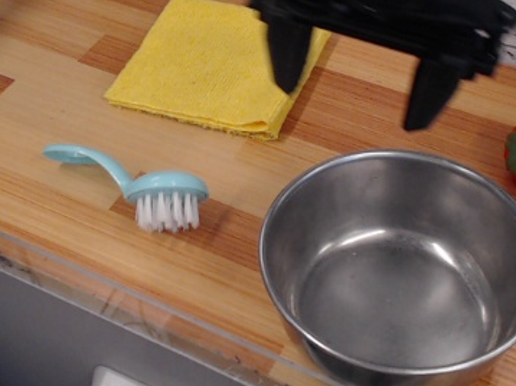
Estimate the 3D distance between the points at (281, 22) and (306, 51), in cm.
4.1
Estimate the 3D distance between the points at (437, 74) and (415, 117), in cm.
3.0
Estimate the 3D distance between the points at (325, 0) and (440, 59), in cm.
5.2
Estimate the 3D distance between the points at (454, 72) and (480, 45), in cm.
1.6
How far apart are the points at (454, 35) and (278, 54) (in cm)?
7.2
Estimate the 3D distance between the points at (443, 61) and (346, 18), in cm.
4.2
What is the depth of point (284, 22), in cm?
34.5
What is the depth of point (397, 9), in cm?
32.4
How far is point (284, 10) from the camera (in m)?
0.34
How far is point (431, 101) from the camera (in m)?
0.35
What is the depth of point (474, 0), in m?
0.33
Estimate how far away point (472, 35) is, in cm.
33.2
